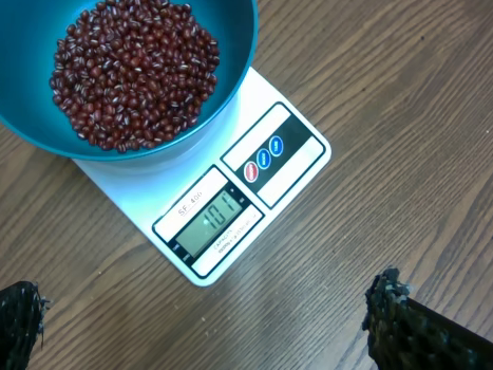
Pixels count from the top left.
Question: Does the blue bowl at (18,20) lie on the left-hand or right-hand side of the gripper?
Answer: Left.

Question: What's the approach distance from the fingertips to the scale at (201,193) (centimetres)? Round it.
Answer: 16 centimetres.

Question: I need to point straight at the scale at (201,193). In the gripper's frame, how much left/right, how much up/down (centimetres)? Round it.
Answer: Left 1 centimetre / down 5 centimetres.

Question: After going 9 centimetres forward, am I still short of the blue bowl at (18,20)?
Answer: Yes.

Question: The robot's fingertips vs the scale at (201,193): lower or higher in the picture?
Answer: The robot's fingertips are lower in the picture.

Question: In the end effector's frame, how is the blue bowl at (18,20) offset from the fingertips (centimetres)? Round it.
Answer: Left 13 centimetres / up 7 centimetres / forward 18 centimetres.

